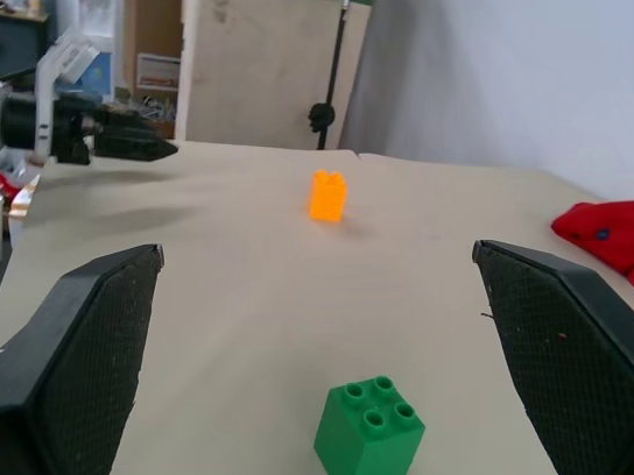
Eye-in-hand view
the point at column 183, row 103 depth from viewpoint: 1192 millimeters
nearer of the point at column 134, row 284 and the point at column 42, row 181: The point at column 134, row 284
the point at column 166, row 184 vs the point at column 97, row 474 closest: The point at column 97, row 474
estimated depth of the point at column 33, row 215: 370 millimeters
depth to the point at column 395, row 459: 205 millimeters
